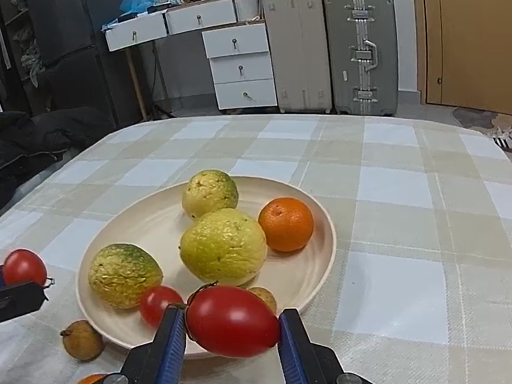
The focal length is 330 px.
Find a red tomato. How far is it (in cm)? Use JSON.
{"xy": [231, 322], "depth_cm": 11.0}
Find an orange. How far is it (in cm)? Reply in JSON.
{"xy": [285, 219], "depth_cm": 24.0}
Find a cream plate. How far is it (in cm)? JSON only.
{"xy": [155, 222], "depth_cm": 32.2}
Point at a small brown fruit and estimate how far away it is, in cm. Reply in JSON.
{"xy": [80, 339], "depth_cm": 19.5}
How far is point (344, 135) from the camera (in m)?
0.44
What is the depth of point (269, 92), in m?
1.63
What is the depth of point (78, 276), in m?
0.23
